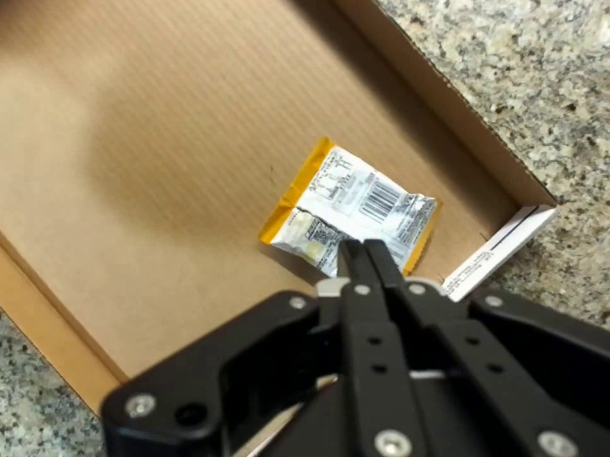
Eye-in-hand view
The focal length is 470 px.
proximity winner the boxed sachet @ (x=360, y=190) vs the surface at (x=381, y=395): The surface at (x=381, y=395)
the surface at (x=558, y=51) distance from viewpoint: 366 mm
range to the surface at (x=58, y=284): 348 mm
